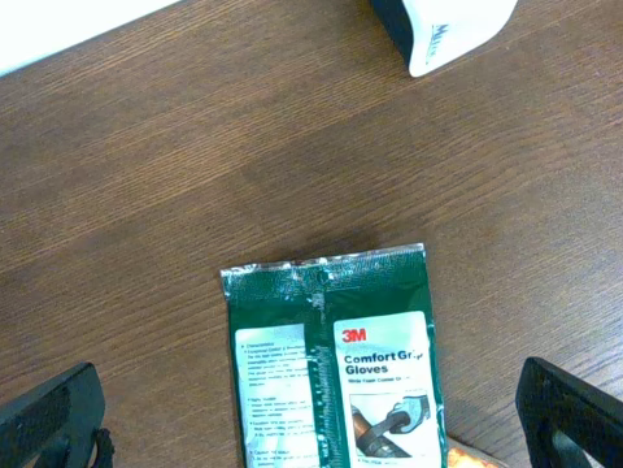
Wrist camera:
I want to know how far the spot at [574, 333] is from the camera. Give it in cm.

30.3

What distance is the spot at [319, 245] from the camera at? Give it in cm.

31.3

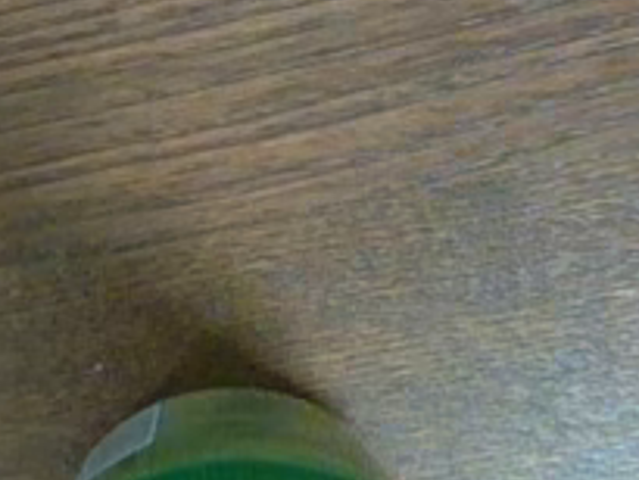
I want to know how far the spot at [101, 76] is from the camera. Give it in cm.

18.3

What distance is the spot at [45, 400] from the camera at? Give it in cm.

18.3

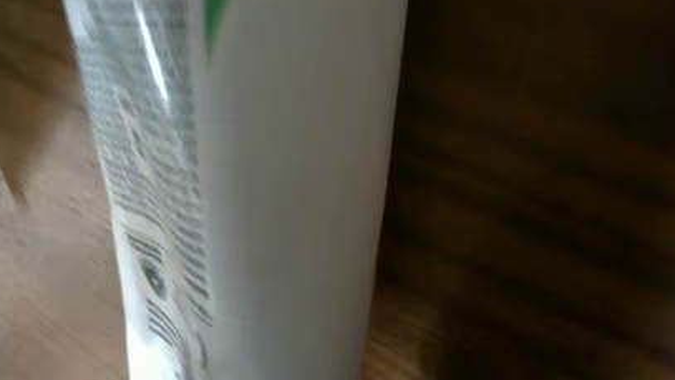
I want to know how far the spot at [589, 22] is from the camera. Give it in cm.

8.0

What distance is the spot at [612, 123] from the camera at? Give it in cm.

8.1

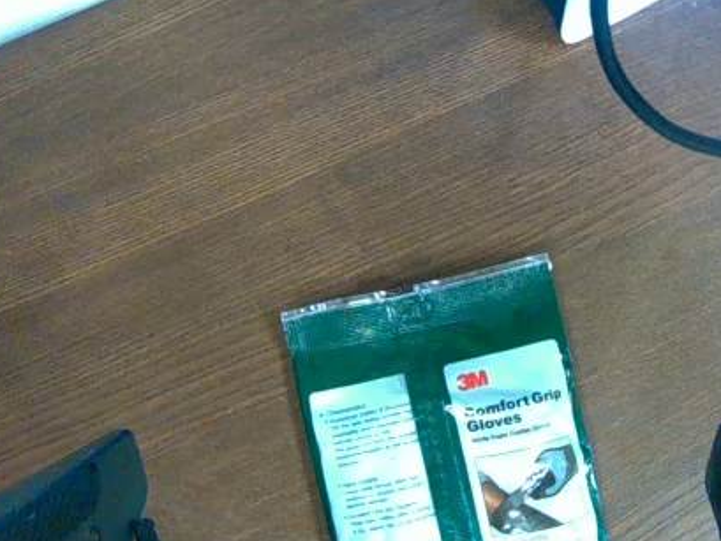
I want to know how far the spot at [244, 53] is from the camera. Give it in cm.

33.9

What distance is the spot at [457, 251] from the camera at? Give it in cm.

31.0

